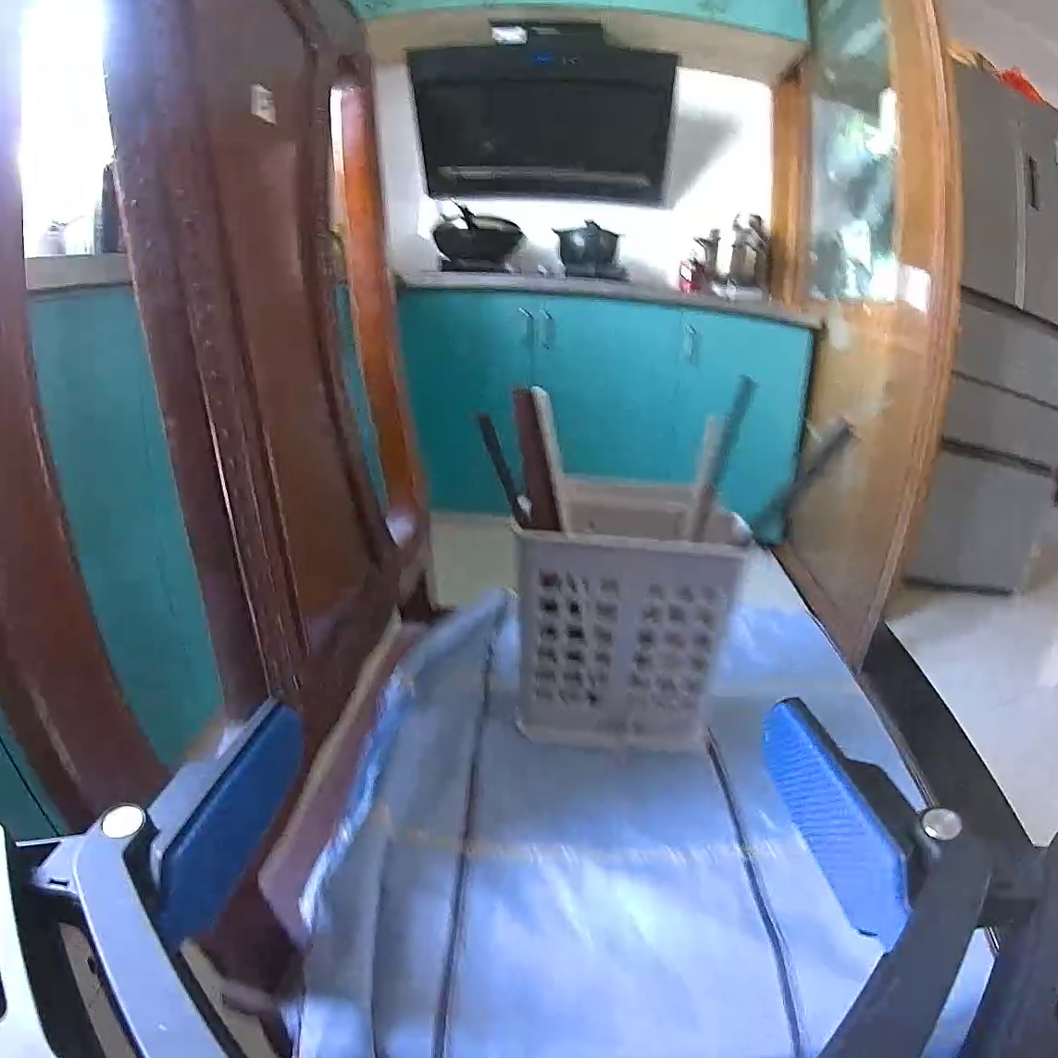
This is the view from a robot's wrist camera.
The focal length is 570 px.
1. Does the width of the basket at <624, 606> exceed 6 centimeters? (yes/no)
Yes
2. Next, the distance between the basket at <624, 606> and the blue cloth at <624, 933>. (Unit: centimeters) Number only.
18.7
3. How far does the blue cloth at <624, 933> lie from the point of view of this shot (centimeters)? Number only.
23.7
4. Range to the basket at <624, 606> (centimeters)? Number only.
33.1
